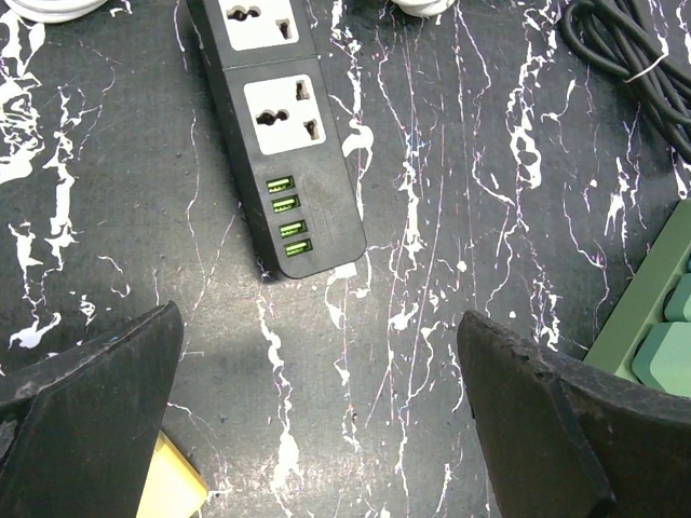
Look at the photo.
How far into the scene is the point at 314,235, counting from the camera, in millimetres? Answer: 228 millimetres.
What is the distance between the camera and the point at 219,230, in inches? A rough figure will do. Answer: The camera is 10 inches from the point at 219,230.
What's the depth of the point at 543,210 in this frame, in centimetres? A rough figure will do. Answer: Its depth is about 33 centimetres.
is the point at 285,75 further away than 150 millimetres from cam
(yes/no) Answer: yes
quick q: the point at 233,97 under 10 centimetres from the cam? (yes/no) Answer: no
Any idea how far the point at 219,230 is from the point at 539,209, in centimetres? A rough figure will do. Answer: Around 22 centimetres.
